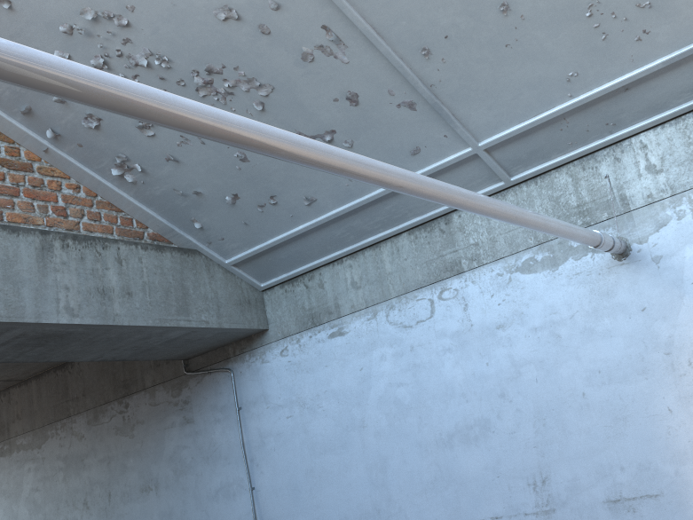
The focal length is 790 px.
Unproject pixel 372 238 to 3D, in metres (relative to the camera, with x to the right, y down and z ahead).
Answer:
(0.20, -0.17, 6.22)

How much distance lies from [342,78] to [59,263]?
7.68ft

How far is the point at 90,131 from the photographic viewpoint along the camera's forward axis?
5.56 m

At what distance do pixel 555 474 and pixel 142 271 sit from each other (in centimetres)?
334

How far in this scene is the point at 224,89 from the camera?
5.10m

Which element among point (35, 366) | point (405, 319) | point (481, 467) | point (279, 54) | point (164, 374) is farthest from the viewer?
point (35, 366)

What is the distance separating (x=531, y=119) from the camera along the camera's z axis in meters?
5.02

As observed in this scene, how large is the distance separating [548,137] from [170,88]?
2487 millimetres

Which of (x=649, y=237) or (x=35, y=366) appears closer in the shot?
(x=649, y=237)

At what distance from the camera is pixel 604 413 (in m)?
4.99

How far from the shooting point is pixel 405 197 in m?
5.80

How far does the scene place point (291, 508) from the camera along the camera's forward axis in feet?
21.6

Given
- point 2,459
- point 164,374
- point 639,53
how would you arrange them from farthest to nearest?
point 2,459 > point 164,374 > point 639,53

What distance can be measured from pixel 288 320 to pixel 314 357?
426mm

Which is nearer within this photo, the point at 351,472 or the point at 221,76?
the point at 221,76

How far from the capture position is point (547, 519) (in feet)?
16.9

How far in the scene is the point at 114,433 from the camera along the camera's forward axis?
813 cm

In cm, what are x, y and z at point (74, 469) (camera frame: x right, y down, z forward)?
(-289, 223, 850)

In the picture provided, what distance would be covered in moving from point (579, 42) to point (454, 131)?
1.02 meters

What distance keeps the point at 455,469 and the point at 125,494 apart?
3844mm

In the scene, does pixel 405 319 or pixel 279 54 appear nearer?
pixel 279 54

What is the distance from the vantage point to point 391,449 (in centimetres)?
600

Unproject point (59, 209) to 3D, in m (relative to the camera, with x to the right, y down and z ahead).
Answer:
(-2.06, -0.36, 5.79)
